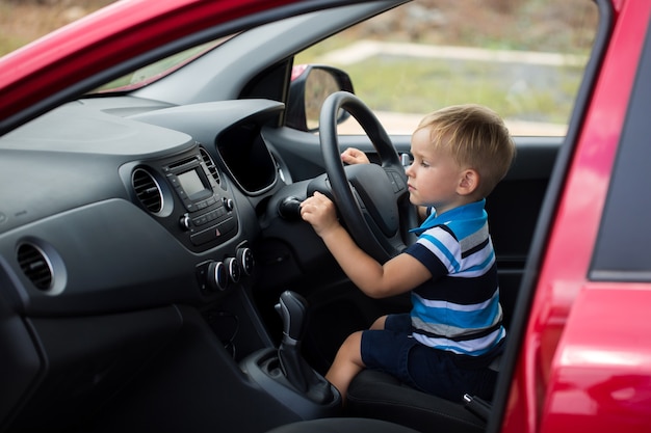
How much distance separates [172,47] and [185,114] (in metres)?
1.18

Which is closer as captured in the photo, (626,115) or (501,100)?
(626,115)

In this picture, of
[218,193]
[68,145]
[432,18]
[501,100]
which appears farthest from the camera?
[432,18]

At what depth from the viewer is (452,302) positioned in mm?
2023

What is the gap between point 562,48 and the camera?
9.91 meters

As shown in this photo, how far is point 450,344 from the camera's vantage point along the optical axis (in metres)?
2.06

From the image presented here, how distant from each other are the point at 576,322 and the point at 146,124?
1.49 meters

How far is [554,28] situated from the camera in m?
10.5

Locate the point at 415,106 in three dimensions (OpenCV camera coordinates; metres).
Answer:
(0.77, -0.95, 7.46)

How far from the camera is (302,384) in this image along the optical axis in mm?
2139

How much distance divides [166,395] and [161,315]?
269 millimetres

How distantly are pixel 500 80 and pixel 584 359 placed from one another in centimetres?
772

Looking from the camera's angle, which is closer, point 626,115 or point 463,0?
point 626,115

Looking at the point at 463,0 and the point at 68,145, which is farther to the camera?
the point at 463,0

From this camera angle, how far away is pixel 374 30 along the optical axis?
34.3 feet

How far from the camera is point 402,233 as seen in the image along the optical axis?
91.9 inches

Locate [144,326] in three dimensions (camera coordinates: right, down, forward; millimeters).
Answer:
(-411, 250, 1965)

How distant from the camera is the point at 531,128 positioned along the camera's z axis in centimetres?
679

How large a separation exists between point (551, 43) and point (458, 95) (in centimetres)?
280

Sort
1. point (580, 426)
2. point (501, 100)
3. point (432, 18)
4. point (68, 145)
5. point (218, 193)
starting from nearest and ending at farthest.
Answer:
point (580, 426) → point (68, 145) → point (218, 193) → point (501, 100) → point (432, 18)

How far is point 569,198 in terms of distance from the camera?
3.66ft

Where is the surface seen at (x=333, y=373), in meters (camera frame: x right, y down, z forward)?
(0.02, 0.40, 2.23)

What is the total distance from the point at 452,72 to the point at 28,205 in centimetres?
743
